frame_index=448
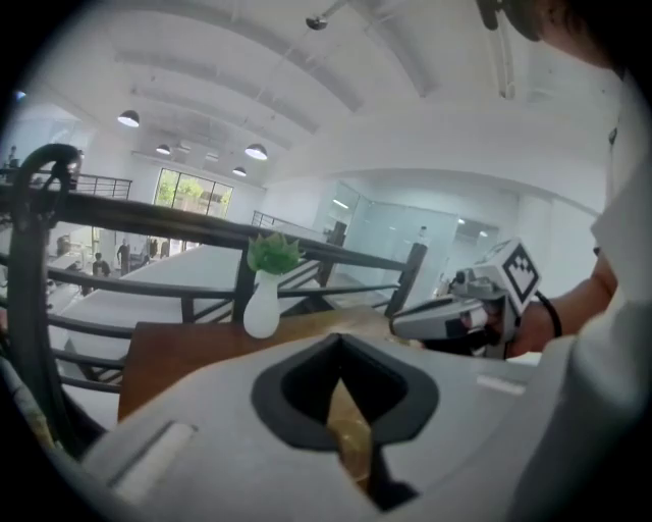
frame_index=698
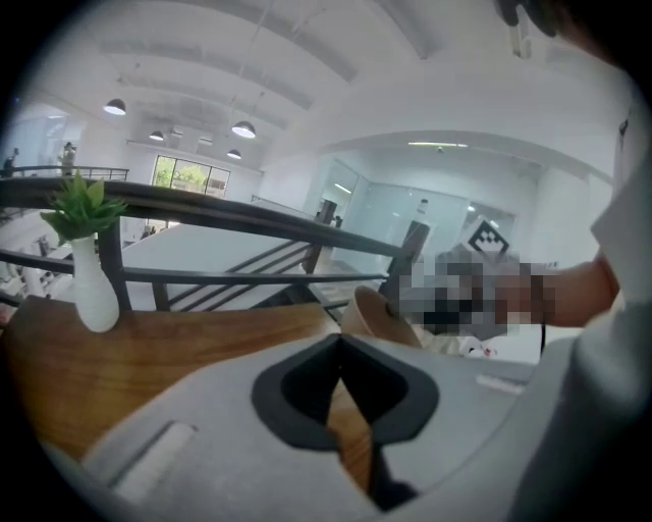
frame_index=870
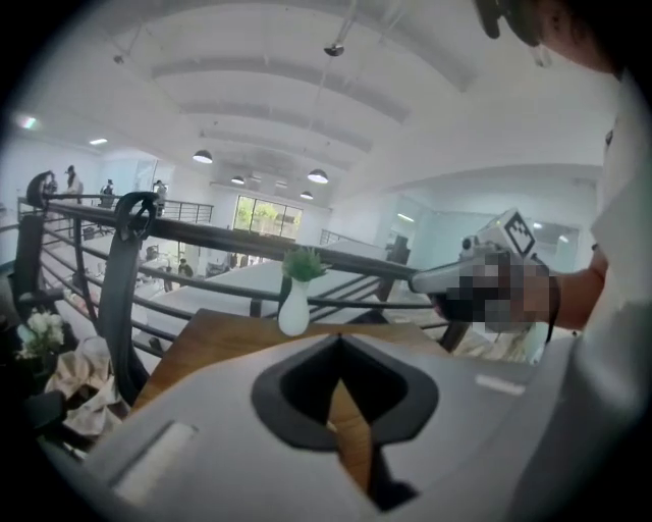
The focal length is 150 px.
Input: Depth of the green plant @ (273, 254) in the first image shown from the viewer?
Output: 35 cm
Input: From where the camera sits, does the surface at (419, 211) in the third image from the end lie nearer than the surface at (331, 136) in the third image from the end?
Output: no
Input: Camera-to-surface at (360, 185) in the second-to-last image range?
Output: 388 cm
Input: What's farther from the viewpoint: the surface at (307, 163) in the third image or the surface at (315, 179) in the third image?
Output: the surface at (307, 163) in the third image
